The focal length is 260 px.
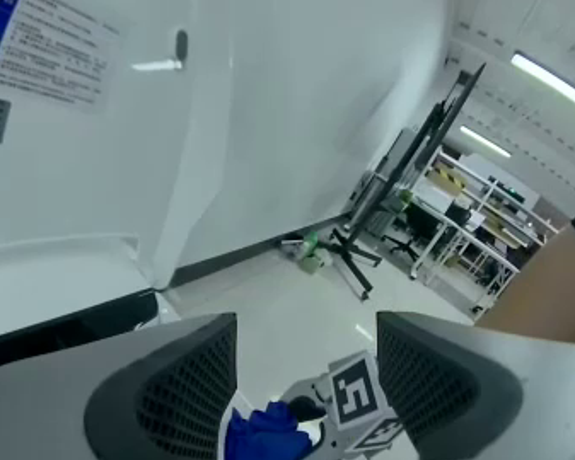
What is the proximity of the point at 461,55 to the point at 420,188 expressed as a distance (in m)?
1.915

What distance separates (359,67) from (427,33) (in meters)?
1.097

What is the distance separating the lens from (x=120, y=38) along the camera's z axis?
0.680 feet

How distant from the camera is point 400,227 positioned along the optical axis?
306.3 centimetres

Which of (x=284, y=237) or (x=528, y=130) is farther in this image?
(x=528, y=130)

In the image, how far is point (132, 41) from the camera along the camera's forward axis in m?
0.219

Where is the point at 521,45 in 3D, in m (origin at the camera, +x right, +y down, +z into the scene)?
(2.365, -1.800, 1.571)

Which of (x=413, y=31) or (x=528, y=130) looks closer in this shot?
(x=413, y=31)

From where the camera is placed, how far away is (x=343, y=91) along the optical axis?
3.427 feet

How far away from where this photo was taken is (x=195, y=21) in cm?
25.5

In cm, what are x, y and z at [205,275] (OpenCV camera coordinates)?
(-41.0, 23.1, 128.3)

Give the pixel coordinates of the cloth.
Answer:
(265, 440)

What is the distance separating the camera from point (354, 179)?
2216mm

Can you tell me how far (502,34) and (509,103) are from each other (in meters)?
1.414

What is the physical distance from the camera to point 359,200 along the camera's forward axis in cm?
273.5

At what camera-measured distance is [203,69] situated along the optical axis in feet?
0.960

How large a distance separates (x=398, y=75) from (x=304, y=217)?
1.210 meters

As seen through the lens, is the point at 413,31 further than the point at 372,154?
No
